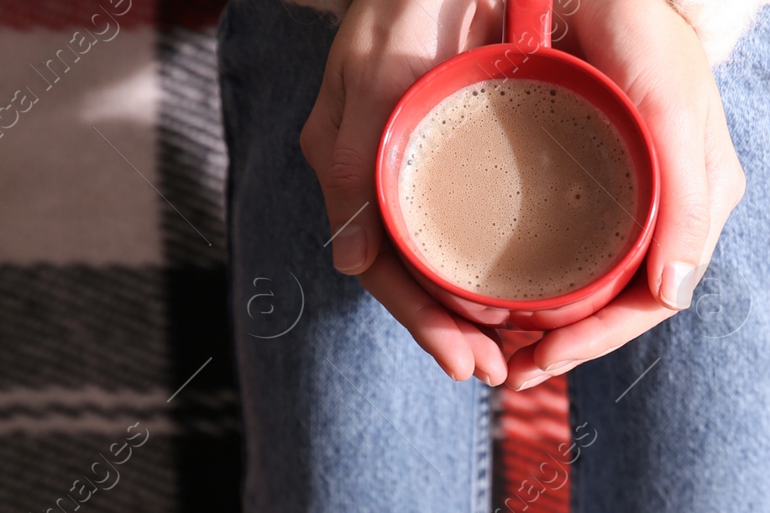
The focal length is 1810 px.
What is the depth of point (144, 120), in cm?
93.8
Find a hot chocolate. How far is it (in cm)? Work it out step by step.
Position in the image: (518, 191)
Endpoints: (403, 157), (635, 225)
Size in the image = sqrt((635 - 403)^2 + (225 - 157)^2) = 242 px
Actual size: about 8.4 cm
Distance = focal length * actual size / size in the image = 1810 * 8.4 / 242 = 62.8 cm
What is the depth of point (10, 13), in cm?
94.8
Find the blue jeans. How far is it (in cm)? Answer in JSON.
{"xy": [625, 461], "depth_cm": 71.9}
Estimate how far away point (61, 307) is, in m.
0.937
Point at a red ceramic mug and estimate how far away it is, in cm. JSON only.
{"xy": [522, 68], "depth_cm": 61.6}
